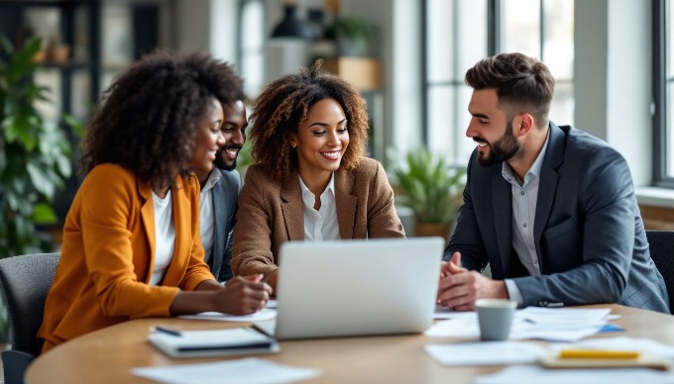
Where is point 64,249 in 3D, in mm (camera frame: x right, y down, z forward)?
(-638, 136, 2322)

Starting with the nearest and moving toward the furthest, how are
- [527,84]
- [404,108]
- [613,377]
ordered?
[613,377], [527,84], [404,108]

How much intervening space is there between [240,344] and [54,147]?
397 cm

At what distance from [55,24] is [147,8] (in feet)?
3.41

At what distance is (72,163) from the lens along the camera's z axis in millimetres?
8953

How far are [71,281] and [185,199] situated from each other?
1.11 feet

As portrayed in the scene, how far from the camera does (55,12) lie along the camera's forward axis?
9.54 m

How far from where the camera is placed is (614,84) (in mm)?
4461

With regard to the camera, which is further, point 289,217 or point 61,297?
point 289,217

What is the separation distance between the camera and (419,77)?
6793 mm

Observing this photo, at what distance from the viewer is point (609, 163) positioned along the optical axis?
99.6 inches

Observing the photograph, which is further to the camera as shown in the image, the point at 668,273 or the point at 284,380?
the point at 668,273

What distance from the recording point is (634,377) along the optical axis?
62.9 inches

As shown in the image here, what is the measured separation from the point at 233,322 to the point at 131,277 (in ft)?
0.88

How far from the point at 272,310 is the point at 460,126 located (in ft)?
14.8

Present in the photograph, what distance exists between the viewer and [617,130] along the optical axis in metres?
4.48

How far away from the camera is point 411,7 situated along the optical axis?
6.70 m

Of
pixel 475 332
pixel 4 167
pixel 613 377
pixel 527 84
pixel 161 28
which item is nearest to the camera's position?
pixel 613 377

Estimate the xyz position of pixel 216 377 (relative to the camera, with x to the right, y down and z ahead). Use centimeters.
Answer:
(-20, 31, 163)

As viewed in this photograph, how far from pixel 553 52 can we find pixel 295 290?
3987 mm

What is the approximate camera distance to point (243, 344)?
181 centimetres

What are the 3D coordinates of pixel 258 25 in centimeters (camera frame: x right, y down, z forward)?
(-75, -159, 943)
